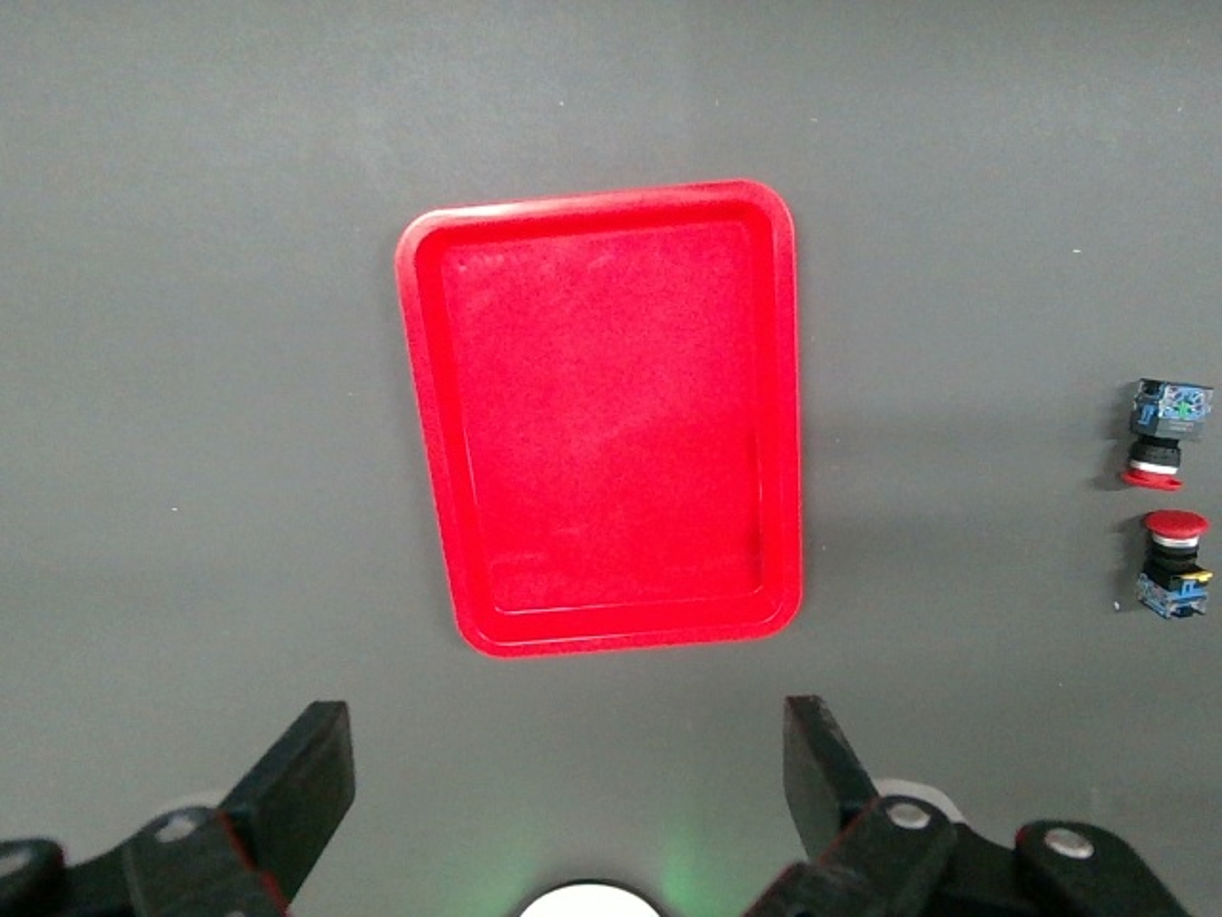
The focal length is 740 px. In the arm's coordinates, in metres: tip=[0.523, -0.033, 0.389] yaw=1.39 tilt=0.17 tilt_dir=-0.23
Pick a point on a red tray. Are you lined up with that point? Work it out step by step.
Red tray: pixel (602, 423)
Spot straight below the gripper: (606, 412)
Error right in the image ≈ -0.002 m
Error up in the image ≈ -0.009 m
Image right, in the arm's axes = (cos(yaw), sin(yaw)) = (cos(1.39), sin(1.39)) = (0.180, 0.984)
Image up, in the arm's axes = (-sin(yaw), cos(yaw)) = (-0.984, 0.180)
Move = error right * image right + error up * image up = -0.002 * (0.180, 0.984) + (-0.009) * (-0.984, 0.180) = (0.008, -0.004) m
Target = tip + move = (0.523, -0.033) + (0.008, -0.004) = (0.531, -0.037) m
Length of the move = sqrt(0.008^2 + (-0.004)^2) = 0.009 m
Lined up (within 0.02 m)? 0.009 < 0.02, so yes
